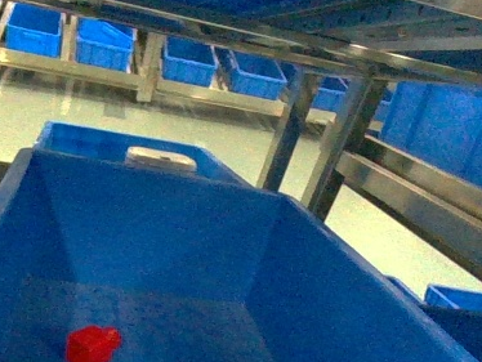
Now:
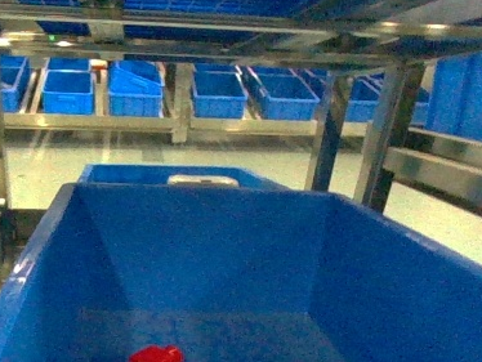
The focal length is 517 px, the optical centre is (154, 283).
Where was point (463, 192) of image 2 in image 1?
[400, 207]
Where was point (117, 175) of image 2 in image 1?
[77, 137]
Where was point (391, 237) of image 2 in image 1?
[329, 250]
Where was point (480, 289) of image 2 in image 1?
[400, 317]
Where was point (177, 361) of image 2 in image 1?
[115, 342]
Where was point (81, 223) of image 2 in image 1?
[35, 191]
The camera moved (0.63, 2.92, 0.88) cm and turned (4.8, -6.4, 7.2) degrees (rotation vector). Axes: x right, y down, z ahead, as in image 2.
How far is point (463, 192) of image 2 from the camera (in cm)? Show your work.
Match in image 1: (400, 207)
Lens distortion: small
Corrected for the turn = (400, 207) rotated by (-4.8, 6.4, -7.2) degrees = (462, 212)
Disparity in y = 212 - 192 = 20 px
Pixels from centre = 212 - 283 = -71 px
Depth = (focal length × move down - pixels from centre × move ahead) / disparity = (517 × 2.92 - (-71) × 0.88) / 20 = (1509.64 - (-62.48)) / 20 = 1572.12 / 20 = 78.6 cm
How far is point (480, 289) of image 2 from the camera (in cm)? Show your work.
Match in image 1: (400, 317)
Lens distortion: small
Corrected for the turn = (400, 317) rotated by (-4.8, 6.4, -7.2) degrees = (482, 327)
Disparity in y = 327 - 289 = 38 px
Pixels from centre = 327 - 283 = 44 px
Depth = (focal length × move down - pixels from centre × move ahead) / disparity = (517 × 2.92 - 44 × 0.88) / 38 = (1509.64 - 38.72) / 38 = 1470.92 / 38 = 38.7 cm
